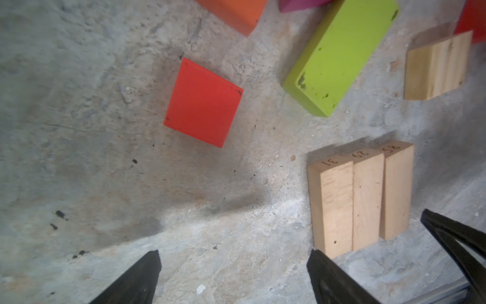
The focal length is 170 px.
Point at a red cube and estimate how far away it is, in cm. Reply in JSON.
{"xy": [206, 97], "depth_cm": 7.9}
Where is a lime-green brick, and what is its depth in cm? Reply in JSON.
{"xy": [357, 22], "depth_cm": 8.4}
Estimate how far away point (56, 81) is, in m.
0.08
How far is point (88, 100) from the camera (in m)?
0.08
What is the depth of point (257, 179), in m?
0.12
